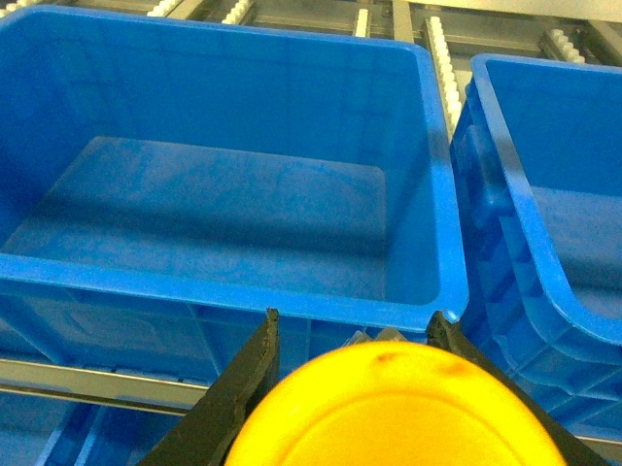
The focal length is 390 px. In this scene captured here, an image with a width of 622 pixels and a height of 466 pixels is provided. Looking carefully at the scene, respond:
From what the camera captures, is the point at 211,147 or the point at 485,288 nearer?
the point at 485,288

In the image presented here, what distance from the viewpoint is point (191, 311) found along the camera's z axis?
0.216m

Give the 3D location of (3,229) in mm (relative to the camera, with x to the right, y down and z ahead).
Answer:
(-332, -16, 408)

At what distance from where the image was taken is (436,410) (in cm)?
8.1

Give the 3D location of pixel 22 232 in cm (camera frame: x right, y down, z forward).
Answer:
(-32.2, -1.3, 42.2)

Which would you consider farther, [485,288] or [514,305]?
[485,288]

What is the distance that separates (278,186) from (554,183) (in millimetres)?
358

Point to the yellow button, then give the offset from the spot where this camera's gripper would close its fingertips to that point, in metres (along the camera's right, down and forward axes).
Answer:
[394,414], offset (0.003, 0.005, -0.038)

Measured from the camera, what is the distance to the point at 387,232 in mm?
436

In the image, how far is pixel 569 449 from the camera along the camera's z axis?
61 millimetres

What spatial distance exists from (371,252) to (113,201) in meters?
0.308

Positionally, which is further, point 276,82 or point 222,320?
point 276,82

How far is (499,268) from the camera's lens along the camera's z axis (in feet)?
0.946

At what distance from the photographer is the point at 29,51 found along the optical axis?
40.8 cm

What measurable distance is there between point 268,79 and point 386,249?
23.2 centimetres

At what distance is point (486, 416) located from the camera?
0.069 m

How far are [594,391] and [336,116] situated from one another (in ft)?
1.183

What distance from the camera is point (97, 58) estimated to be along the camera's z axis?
43.8 cm
